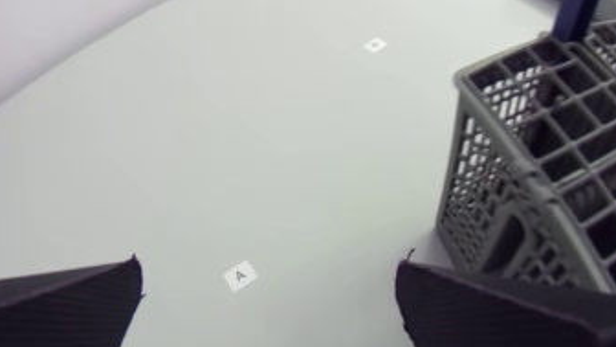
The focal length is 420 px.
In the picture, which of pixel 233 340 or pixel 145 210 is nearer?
pixel 233 340

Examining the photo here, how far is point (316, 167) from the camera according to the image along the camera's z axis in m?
0.288

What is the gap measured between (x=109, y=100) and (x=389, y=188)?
0.278 metres

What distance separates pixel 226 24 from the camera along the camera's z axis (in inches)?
16.22

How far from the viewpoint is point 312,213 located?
26.7 cm

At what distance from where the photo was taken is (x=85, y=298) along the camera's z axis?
0.235ft

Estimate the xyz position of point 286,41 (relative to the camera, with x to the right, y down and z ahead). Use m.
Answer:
(-0.019, -0.125, 0.380)

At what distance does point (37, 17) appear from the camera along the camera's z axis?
391mm

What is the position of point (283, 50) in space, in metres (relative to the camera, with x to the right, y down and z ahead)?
(-0.022, -0.113, 0.372)

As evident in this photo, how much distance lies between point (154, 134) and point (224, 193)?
9.5 centimetres

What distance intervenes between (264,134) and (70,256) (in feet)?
0.575

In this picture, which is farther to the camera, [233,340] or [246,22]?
[246,22]

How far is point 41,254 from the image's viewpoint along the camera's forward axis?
272 millimetres

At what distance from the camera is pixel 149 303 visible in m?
0.241

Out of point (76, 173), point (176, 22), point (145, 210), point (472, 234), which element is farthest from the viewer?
point (176, 22)

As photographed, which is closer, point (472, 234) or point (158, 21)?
point (472, 234)

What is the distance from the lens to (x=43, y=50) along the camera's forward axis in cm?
42.1

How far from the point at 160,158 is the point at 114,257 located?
0.289ft

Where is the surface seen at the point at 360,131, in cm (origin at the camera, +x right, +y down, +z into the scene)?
(3.9, -3.1, 30.3)

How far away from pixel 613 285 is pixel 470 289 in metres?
0.066

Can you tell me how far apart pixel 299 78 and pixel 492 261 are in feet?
0.764

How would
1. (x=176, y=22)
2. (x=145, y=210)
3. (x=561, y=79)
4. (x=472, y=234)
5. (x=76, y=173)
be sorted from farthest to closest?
(x=176, y=22) → (x=76, y=173) → (x=145, y=210) → (x=472, y=234) → (x=561, y=79)

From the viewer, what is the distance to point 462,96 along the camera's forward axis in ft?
0.510
